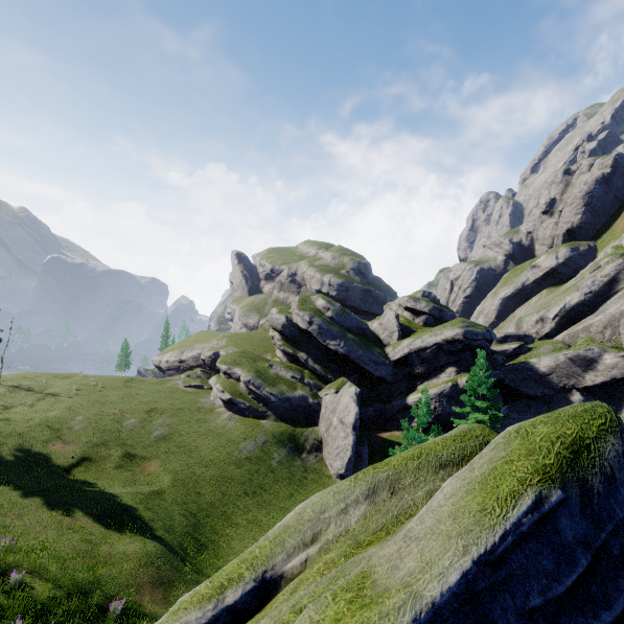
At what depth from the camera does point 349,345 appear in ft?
136

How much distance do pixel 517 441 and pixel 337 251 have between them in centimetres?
7484

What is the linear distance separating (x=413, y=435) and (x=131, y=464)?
80.1ft

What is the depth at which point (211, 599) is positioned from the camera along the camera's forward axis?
14.3 feet

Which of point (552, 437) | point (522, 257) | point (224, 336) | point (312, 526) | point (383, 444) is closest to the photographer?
point (552, 437)

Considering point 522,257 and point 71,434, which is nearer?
point 71,434

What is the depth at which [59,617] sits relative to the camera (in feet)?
43.2

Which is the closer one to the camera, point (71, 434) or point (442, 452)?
point (442, 452)

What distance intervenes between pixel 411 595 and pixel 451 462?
2.36 metres

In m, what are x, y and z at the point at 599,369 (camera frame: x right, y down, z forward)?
(30.11, 6.02, 35.56)

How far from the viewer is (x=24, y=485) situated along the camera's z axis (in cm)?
2265

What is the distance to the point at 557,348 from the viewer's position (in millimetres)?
40046

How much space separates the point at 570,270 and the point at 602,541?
76.7 metres

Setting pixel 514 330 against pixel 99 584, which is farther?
pixel 514 330

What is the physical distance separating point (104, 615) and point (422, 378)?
34157mm

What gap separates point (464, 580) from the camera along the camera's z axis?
2.85m

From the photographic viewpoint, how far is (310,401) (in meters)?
40.5

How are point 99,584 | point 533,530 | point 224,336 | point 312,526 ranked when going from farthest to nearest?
point 224,336
point 99,584
point 312,526
point 533,530

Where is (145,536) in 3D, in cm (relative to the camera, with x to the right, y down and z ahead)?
(-1033, 1394, 2096)

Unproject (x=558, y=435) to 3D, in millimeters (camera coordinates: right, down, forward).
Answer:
(2589, 1295, 3575)

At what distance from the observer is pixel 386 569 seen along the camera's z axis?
3.41 meters

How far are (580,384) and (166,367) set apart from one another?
5855cm

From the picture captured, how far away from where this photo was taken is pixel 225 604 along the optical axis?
14.2ft
